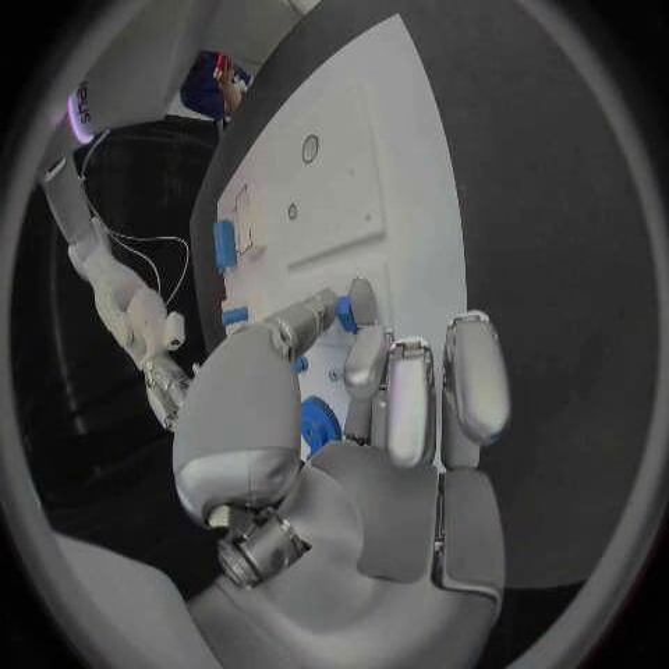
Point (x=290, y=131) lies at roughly 153 mm from the camera.
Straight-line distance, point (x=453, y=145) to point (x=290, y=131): 163 mm.
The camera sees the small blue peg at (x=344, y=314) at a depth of 131 mm.
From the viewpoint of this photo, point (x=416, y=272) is 116 mm away.
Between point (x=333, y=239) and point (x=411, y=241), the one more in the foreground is point (x=411, y=241).
